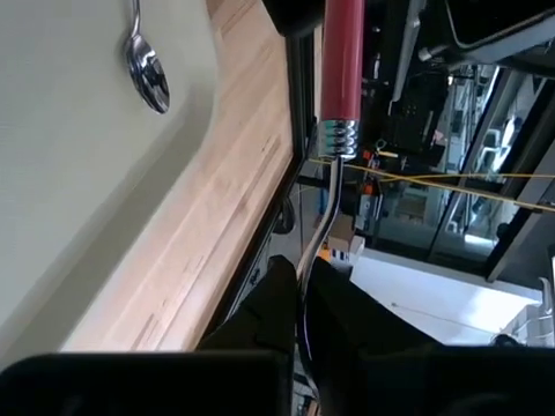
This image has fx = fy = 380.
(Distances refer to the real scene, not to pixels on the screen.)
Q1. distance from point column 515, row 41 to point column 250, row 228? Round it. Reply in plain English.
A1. The estimated distance from point column 250, row 228 to point column 515, row 41 is 44 cm.

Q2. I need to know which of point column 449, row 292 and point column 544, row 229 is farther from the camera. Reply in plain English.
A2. In terms of distance to the camera, between point column 449, row 292 and point column 544, row 229 the larger belongs to point column 449, row 292.

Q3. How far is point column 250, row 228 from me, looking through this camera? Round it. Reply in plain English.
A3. In this image, the depth of point column 250, row 228 is roughly 58 cm.

